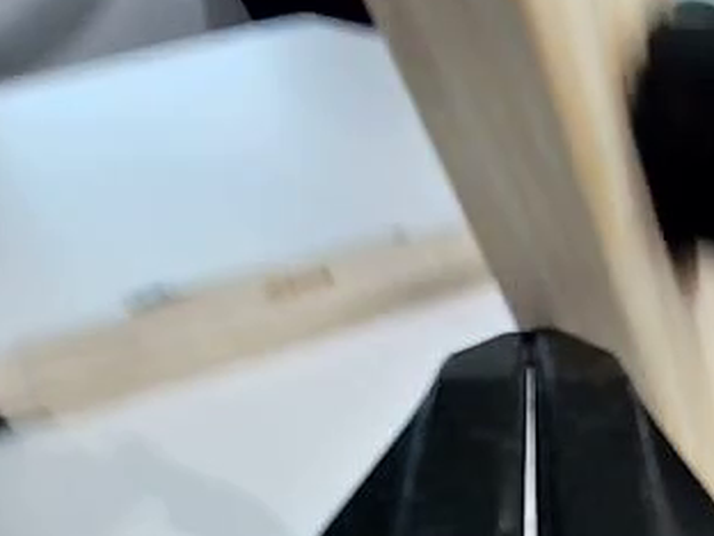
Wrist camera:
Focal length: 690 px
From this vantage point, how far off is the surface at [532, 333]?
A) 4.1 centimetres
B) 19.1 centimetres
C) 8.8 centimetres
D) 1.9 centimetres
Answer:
C)
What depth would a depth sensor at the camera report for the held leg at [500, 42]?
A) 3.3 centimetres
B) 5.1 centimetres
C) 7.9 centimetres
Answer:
C)
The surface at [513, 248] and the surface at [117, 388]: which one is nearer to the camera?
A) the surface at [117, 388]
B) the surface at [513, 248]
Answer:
B)
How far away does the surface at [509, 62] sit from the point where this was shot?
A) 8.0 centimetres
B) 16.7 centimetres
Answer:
A)
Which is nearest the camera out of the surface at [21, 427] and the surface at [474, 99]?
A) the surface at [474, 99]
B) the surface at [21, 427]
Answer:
A)
